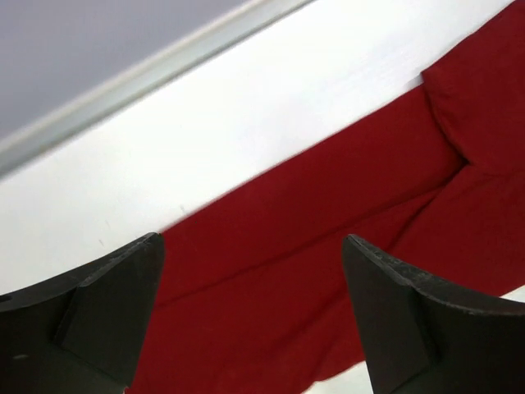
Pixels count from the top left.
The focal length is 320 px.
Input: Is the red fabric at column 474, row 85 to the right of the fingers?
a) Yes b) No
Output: a)
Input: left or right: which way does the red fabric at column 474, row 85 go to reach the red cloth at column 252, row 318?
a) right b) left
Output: b)
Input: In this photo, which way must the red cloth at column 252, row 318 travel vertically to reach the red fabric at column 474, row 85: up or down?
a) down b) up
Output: b)
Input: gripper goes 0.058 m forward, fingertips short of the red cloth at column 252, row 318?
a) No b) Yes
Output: a)
